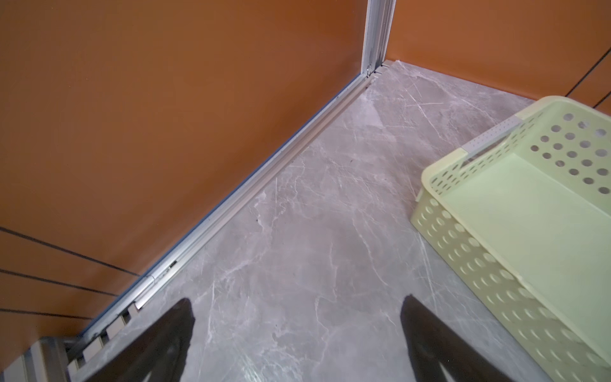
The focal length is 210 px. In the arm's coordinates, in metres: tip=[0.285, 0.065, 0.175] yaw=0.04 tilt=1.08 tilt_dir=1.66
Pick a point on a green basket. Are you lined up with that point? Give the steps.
Green basket: pixel (512, 212)
Spot straight below the gripper: (311, 331)
Offset right in the picture ≈ 0.253 m
Offset up in the picture ≈ 0.114 m
Picture right, in the arm's axes = (cos(yaw), sin(yaw)) = (cos(0.04), sin(0.04)) = (0.999, 0.040)
Picture up, in the arm's axes = (-sin(yaw), cos(yaw)) = (-0.040, 0.999)
Move = offset right × picture right + offset up × picture up = 0.253 × (0.999, 0.040) + 0.114 × (-0.040, 0.999) = (0.248, 0.124) m
Goal = tip + move = (0.285, 0.065) + (0.248, 0.124) = (0.533, 0.189) m
Length of the move = √(0.248² + 0.124²) = 0.277 m
Lined up (within 0.02 m)? 0.277 ≥ 0.02, so no
